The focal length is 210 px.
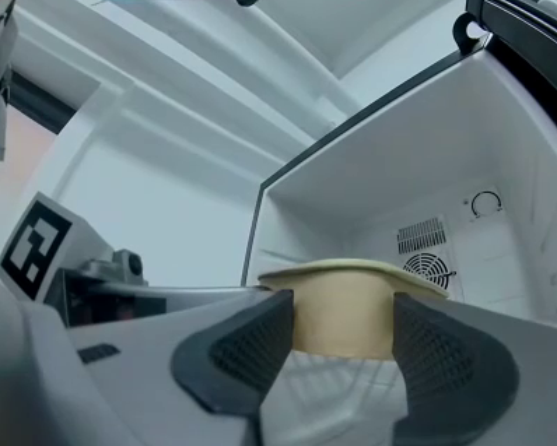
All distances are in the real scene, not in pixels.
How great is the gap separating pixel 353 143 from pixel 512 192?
9.64 inches

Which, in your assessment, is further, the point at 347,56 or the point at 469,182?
the point at 347,56

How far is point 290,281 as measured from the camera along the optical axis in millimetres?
117

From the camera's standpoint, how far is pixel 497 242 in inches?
7.58

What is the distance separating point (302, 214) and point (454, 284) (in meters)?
0.291

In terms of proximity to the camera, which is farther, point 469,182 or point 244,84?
point 244,84

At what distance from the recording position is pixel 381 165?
26.3 cm

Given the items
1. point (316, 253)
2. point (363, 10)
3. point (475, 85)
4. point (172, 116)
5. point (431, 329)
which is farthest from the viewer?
point (363, 10)

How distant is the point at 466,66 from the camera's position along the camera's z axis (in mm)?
110

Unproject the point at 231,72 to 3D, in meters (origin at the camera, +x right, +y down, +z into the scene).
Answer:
(-0.243, -0.640, 0.812)

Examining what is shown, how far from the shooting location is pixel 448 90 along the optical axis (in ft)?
0.453

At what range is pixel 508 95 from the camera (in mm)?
78

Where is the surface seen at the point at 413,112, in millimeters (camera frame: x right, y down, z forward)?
(141, -120, 175)

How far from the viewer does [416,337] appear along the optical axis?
0.065 metres

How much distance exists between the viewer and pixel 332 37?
138.4 centimetres

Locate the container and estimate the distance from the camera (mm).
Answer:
(343, 312), 98 mm

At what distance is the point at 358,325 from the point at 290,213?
1.042ft

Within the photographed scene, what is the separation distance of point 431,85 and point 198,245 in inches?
35.09
